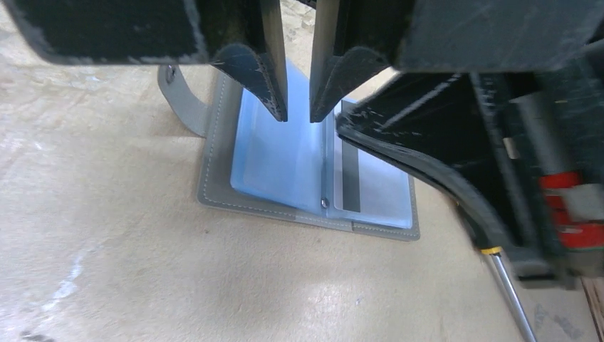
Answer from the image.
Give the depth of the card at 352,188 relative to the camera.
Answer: 21.3 centimeters
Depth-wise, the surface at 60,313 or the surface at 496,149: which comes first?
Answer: the surface at 496,149
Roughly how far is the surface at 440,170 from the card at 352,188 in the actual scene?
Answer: 9.5 centimeters
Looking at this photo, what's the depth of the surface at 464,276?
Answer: 23.8 centimeters
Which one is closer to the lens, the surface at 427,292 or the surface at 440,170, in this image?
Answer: the surface at 440,170
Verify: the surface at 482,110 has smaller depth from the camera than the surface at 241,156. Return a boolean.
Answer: true
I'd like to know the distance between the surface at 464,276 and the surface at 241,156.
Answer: 19.5 centimeters
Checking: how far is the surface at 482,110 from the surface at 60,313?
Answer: 18.4 centimeters
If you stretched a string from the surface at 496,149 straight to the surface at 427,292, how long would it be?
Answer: 14.8 centimeters
